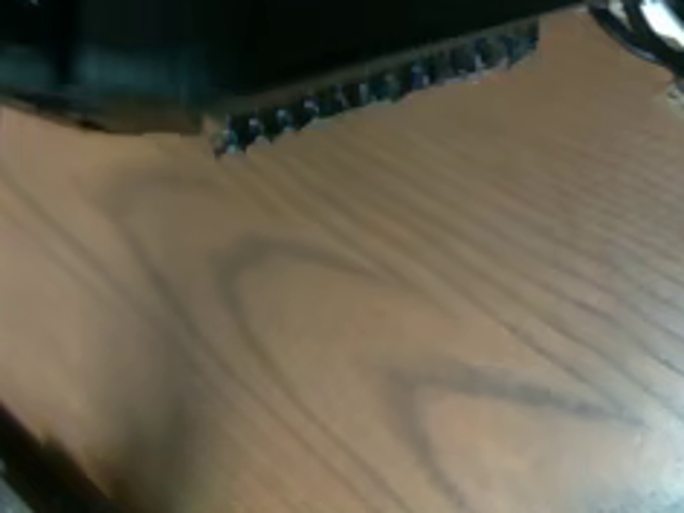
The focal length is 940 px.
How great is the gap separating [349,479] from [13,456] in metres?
0.267

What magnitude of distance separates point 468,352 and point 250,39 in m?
0.228

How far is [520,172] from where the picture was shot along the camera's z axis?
30.0 cm

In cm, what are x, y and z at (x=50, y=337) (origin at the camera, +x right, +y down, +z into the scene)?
(-15.4, 4.5, 55.4)

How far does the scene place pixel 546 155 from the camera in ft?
0.956

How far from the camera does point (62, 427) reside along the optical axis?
1.823 ft

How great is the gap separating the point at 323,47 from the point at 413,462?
258 millimetres

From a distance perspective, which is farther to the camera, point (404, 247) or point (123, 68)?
point (404, 247)

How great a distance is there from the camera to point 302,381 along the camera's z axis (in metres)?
0.394

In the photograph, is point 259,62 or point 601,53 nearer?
point 259,62

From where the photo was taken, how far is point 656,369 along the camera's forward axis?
0.267 meters

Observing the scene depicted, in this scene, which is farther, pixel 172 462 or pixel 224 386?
pixel 172 462

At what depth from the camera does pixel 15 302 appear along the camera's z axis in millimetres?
583

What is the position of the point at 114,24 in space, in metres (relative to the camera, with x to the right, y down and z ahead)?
(-0.024, -0.025, 0.111)

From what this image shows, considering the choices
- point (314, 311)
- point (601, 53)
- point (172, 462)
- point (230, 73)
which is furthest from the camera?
point (172, 462)

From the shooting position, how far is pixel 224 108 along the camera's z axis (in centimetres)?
11.2

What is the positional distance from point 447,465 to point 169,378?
0.176 m

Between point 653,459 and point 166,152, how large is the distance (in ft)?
0.890

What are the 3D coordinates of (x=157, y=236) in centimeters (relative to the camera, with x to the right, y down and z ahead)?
(-8.2, -0.9, 46.5)

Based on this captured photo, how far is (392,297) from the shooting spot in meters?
0.350

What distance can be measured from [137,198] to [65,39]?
36.2 centimetres

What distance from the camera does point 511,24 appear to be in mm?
123

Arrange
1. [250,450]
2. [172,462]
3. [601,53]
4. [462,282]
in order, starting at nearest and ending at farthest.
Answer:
[601,53]
[462,282]
[250,450]
[172,462]
